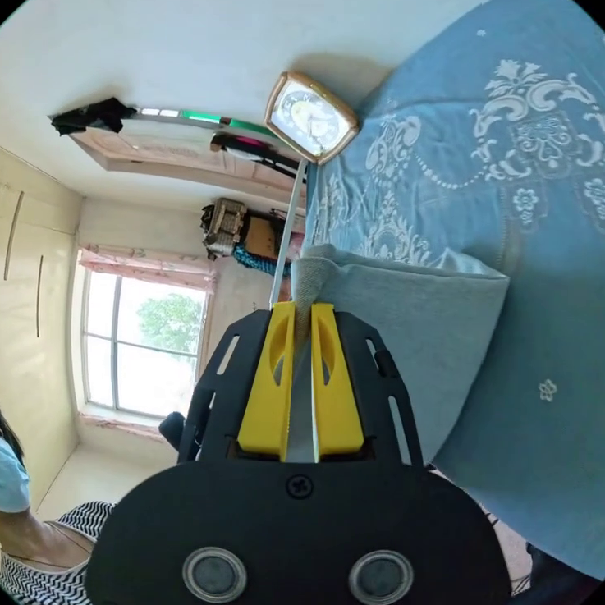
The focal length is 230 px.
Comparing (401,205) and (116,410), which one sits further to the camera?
(116,410)

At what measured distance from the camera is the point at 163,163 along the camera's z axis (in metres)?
2.583

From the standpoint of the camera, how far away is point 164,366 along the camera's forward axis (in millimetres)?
4606

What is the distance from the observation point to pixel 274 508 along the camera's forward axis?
3.9 cm

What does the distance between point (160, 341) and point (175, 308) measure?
849mm

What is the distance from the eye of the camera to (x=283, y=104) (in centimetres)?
115.4

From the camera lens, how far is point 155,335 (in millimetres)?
4453

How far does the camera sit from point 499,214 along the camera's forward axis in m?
0.382

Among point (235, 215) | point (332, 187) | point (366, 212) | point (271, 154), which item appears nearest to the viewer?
point (366, 212)

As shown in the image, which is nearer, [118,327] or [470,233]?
[470,233]

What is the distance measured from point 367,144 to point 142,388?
6.199 m

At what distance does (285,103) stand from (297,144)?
360 mm

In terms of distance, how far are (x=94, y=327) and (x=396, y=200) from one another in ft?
20.188

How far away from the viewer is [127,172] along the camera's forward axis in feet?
8.282

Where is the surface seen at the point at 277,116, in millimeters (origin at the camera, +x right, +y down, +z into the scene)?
(-176, -1283, 1298)

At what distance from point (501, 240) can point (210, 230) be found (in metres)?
3.586

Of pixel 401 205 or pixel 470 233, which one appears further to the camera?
pixel 401 205

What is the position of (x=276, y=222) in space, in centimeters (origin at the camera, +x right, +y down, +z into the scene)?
(-45.5, -139.1, 384.2)

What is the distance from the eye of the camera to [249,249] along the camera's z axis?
362.8 centimetres

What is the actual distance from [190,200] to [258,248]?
5.057 ft

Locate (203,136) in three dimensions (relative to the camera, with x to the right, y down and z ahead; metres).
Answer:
(-0.887, -1.491, 1.655)

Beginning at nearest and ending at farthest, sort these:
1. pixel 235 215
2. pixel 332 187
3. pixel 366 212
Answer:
pixel 366 212 < pixel 332 187 < pixel 235 215

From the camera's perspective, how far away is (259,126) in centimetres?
152.6
